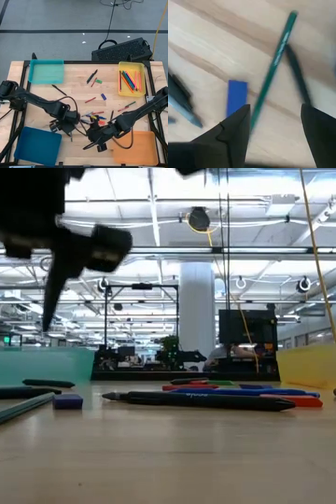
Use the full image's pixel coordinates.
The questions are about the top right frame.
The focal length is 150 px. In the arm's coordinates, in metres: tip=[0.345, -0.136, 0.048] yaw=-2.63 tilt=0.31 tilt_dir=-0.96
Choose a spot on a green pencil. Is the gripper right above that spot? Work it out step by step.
Green pencil: pixel (273, 63)
Spot straight below the gripper: (274, 101)
Error right in the picture ~ 0.000 m
Error up in the picture ~ 0.040 m
Picture right, in the arm's axes = (cos(yaw), sin(yaw)) = (cos(-2.63), sin(-2.63)) = (-0.872, -0.490)
Picture up, in the arm's axes = (-sin(yaw), cos(yaw)) = (0.490, -0.872)
Move = error right * picture right + error up * picture up = 0.000 * (-0.872, -0.490) + 0.040 * (0.490, -0.872) = (0.020, -0.035) m
Goal = tip + move = (0.345, -0.136) + (0.020, -0.035) = (0.365, -0.171) m
Length of the move = sqrt(0.020**2 + (-0.035)**2) = 0.040 m
Lined up (within 0.02 m)? 0.040 >= 0.02, so no
